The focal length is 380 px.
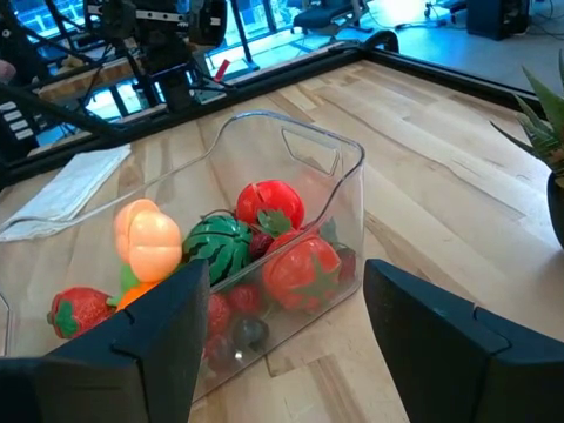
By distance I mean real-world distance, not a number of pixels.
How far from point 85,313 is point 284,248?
0.563 feet

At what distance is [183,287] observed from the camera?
84mm

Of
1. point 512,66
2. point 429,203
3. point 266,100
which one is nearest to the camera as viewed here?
point 429,203

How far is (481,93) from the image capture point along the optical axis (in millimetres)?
500

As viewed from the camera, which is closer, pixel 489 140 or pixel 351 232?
pixel 351 232

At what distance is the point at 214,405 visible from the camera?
0.240 m

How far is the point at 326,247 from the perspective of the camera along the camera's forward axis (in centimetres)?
24.6

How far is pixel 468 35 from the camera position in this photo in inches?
141.53

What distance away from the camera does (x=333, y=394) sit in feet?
0.757

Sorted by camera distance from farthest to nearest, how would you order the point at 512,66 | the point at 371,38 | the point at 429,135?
the point at 512,66 → the point at 371,38 → the point at 429,135

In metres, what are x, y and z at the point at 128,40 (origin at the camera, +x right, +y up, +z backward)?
(-0.200, 0.223, -0.485)

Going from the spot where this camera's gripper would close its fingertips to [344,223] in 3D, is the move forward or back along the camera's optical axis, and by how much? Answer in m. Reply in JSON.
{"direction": "forward", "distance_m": 0.139}

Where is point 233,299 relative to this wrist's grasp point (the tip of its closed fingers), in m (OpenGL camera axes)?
(-0.033, -0.032, -0.111)

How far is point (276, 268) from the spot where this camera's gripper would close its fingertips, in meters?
0.124

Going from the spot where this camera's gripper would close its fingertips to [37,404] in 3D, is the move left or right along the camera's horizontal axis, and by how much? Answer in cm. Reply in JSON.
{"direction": "left", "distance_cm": 2.7}

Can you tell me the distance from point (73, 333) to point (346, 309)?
20.6 cm

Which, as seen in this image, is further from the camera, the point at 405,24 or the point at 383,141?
the point at 405,24

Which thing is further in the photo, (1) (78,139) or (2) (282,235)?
(1) (78,139)

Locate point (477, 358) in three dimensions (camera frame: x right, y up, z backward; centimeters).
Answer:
(3.2, -2.4, -6.3)

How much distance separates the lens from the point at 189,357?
0.082 metres

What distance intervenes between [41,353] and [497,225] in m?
0.392

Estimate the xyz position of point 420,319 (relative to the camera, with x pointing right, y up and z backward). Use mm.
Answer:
(28, -22, -79)

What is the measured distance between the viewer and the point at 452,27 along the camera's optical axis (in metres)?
3.896

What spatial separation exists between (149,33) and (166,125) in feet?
0.717

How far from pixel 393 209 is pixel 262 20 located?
15.770ft

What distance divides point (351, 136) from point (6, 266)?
455 mm

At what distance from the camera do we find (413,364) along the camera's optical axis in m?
0.083
